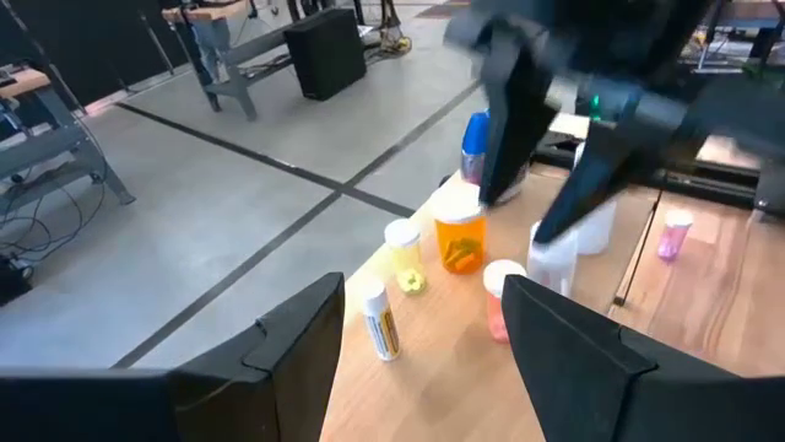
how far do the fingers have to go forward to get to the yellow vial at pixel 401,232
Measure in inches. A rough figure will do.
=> 7
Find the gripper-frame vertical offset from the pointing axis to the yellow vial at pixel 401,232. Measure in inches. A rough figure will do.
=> down by 2
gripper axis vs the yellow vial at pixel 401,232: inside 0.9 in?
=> No
